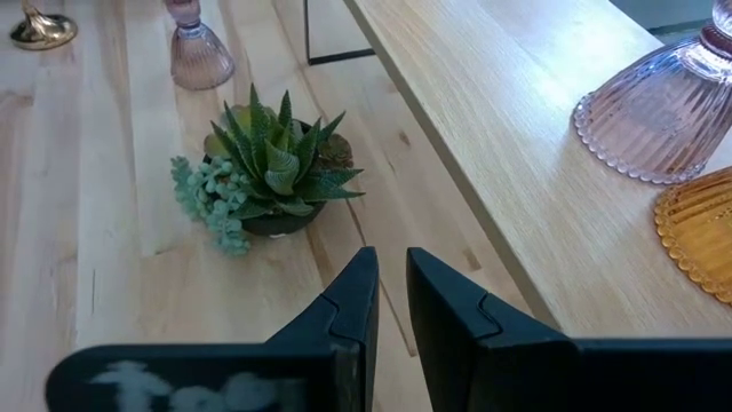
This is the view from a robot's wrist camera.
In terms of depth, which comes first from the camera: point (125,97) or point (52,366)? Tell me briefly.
Looks like point (52,366).
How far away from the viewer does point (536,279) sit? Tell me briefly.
About 6.0 in from the camera.
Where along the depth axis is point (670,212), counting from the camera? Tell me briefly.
6.8 in from the camera.
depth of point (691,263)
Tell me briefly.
Approximately 6.3 in.
